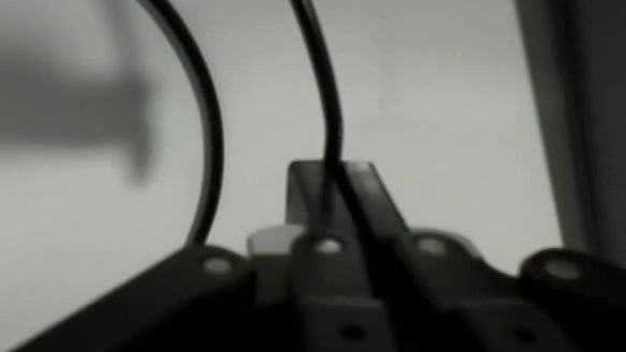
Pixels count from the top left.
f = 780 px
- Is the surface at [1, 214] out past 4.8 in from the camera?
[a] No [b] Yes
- b
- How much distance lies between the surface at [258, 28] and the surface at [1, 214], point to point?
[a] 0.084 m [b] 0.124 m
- a
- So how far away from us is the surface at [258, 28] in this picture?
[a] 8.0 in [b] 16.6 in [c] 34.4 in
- a
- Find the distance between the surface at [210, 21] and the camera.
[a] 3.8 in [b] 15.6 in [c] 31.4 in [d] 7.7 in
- d
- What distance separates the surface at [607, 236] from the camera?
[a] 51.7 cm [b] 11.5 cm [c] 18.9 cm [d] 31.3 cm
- d
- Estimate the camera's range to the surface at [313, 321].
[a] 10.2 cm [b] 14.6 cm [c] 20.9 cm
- a
